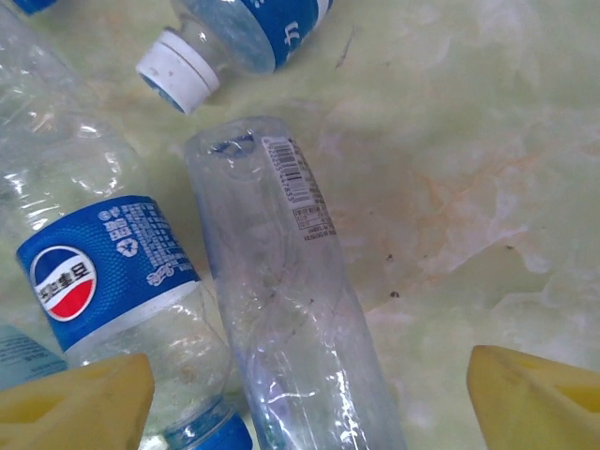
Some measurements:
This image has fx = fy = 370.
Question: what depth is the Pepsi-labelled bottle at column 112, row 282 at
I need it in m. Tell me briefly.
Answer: About 0.130 m from the camera.

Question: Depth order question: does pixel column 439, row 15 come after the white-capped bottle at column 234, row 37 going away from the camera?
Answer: yep

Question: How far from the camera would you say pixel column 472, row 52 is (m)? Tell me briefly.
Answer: Depth: 0.196 m.

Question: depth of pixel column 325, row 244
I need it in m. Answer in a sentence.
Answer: That's 0.137 m.

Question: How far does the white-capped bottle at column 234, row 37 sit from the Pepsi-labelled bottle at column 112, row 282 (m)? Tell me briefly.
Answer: Around 0.110 m.

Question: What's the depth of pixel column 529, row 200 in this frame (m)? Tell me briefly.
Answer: 0.184 m, roughly.

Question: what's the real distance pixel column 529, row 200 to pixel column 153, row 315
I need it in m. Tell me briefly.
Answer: Around 0.184 m, point to point.

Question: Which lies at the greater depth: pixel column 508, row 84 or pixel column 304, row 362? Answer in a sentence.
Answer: Pixel column 508, row 84 is farther.

